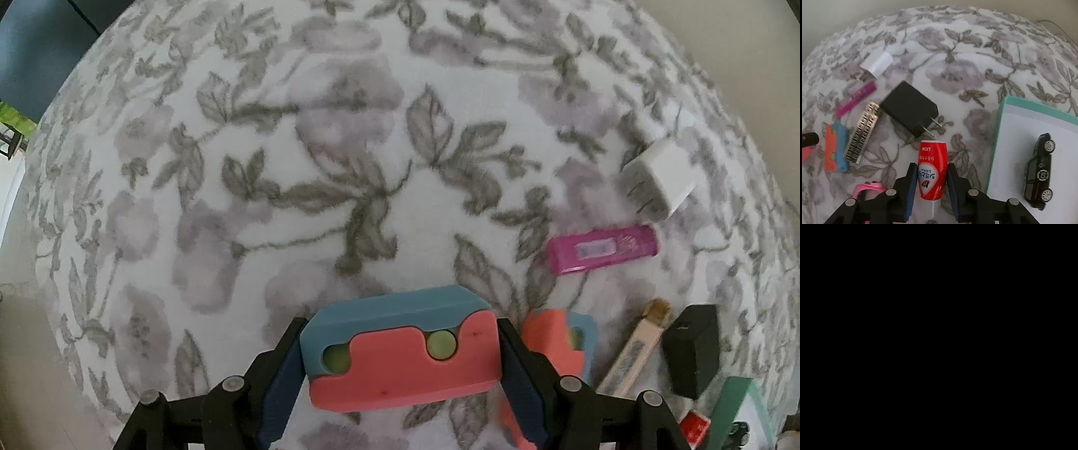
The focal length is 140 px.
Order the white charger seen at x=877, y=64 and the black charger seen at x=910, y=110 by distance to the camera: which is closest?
the black charger
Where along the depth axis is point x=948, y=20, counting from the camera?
25.8 cm
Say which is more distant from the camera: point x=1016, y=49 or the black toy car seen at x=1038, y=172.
point x=1016, y=49
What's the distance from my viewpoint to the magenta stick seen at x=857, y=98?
17.9 cm
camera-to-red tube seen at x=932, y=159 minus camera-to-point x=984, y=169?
-2.5 cm
